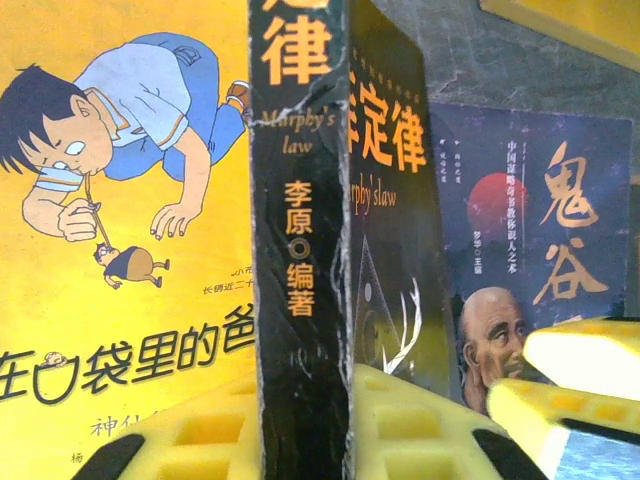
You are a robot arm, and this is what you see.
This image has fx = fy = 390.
the point at (182, 132) depth = 0.147 metres
nearer to lens (the point at (586, 50) / the point at (95, 124)) = The point at (95, 124)
the yellow book located at (121, 301) or the point at (580, 35) in front = The yellow book located at (121, 301)
straight-line distance the yellow book located at (121, 301) to the point at (182, 132) = 0.065 metres
closer to viewer the point at (597, 137) vs the point at (238, 237) = The point at (238, 237)
est. distance the point at (95, 124) to the point at (238, 237) = 0.064 metres
the point at (50, 368) depth from viewpoint = 0.127 metres
